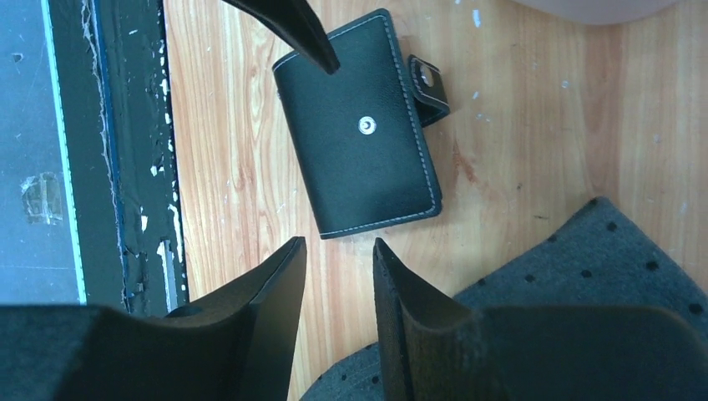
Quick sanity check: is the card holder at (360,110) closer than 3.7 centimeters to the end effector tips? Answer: No
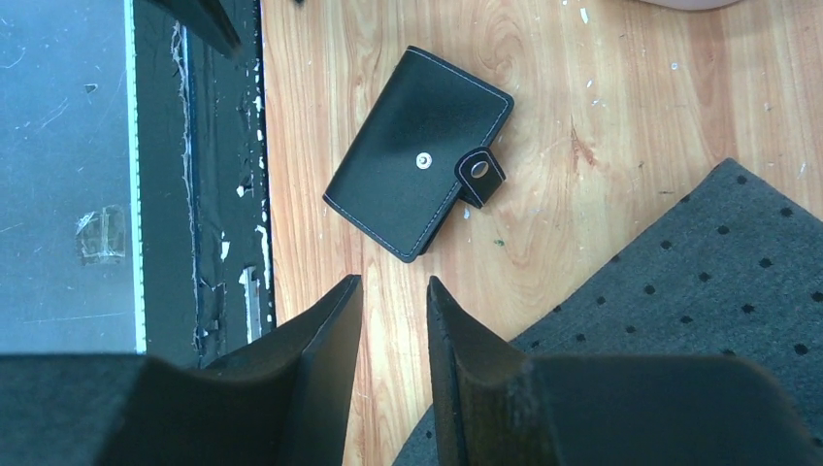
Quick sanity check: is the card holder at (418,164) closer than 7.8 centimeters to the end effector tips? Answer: No
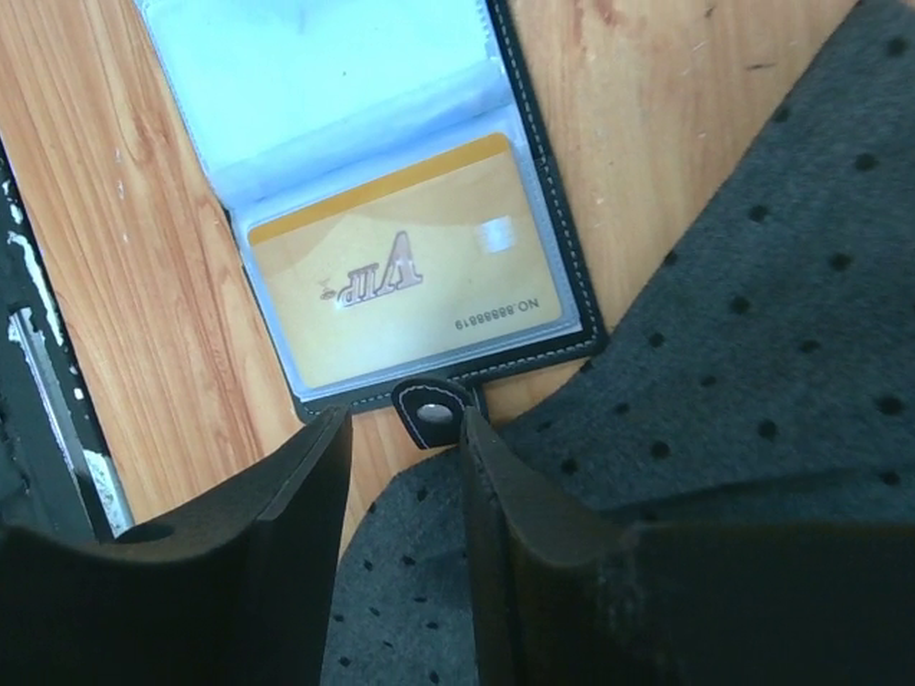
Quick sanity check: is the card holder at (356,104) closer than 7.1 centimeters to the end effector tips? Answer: No
